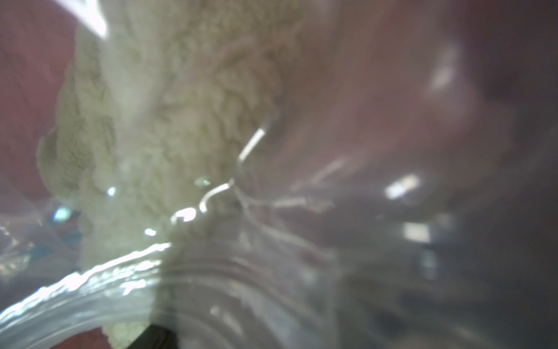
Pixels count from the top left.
depth reading for the point at (144, 336) (cm): 6.6
